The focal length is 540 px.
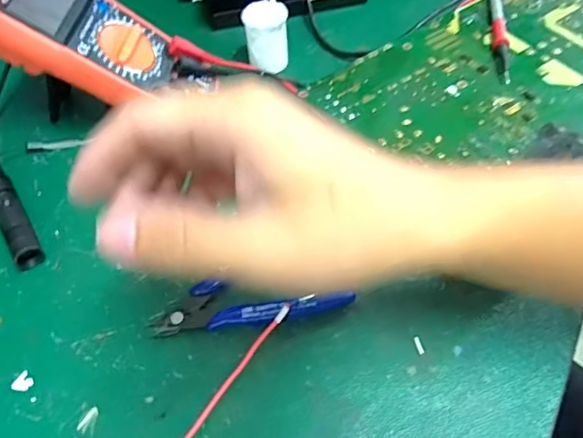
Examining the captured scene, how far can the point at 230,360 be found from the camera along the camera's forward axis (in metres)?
0.325

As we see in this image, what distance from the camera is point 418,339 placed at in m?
0.324

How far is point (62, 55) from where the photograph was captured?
371 millimetres

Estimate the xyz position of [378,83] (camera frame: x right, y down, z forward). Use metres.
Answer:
(0.068, -0.106, 0.416)

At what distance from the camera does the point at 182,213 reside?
182 mm

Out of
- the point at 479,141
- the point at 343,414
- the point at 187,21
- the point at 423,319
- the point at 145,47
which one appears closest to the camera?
the point at 343,414

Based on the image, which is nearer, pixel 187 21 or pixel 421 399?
pixel 421 399

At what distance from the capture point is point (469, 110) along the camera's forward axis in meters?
0.392

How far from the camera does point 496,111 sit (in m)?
0.390

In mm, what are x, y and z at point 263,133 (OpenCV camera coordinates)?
(-10, -29, 184)

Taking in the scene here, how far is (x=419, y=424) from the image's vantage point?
0.971 feet

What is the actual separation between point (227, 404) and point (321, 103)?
0.227 meters

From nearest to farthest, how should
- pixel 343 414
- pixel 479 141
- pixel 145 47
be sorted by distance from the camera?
pixel 343 414, pixel 479 141, pixel 145 47

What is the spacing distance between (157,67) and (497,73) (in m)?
0.264

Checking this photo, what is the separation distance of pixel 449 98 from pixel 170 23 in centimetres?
29.7

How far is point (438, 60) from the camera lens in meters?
0.429

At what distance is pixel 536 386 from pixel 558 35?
0.293 m

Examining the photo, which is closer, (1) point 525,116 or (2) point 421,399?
(2) point 421,399

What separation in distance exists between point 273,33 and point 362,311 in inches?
9.83

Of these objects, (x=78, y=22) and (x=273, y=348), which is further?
(x=78, y=22)

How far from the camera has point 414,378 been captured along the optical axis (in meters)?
0.311

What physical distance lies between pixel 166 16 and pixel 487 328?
0.432m

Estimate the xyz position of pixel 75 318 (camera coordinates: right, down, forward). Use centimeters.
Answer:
(-13.9, 6.4, 34.7)
